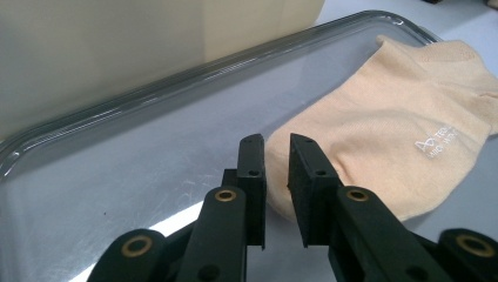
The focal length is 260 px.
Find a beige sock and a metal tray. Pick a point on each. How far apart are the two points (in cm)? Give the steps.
Beige sock: pixel (399, 127), depth ≈ 12.0 cm
Metal tray: pixel (110, 172), depth ≈ 12.5 cm
Gap in the image plane ≈ 14.1 cm
Depth gap = 12.5 - 12.0 = 0.5 cm
Total distance = √(gap in the image plane² + depth gap²) = √(14.1² + 0.5²) = 14.1 cm
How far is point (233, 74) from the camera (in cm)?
16.6
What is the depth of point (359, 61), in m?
0.18
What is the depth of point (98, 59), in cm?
12.0
